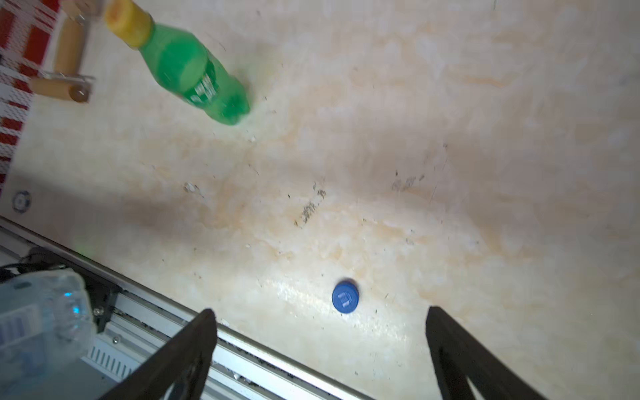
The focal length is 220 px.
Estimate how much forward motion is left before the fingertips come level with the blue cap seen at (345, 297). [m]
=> 0.123 m
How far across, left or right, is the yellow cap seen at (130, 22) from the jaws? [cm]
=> left: 16.2 cm
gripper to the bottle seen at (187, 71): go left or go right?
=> left
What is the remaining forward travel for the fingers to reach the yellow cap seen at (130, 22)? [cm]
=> 16.3 cm
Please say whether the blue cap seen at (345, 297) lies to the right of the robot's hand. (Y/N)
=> Y
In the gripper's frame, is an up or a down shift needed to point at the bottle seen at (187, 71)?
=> up
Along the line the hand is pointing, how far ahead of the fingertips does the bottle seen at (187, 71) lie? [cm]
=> 20.0 cm
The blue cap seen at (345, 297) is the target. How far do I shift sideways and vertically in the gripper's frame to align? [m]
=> right: 0.026 m, then down: 0.127 m
